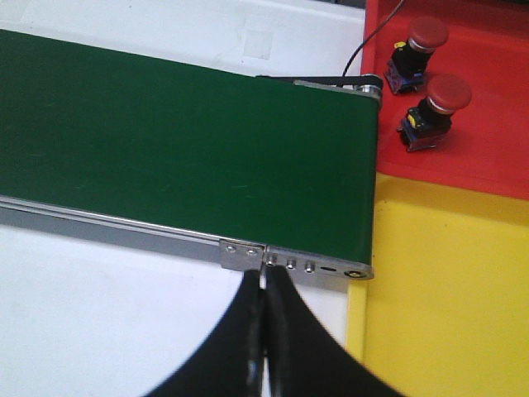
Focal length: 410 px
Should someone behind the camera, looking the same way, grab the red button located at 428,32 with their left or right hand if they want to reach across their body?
left
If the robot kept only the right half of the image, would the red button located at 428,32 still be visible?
yes
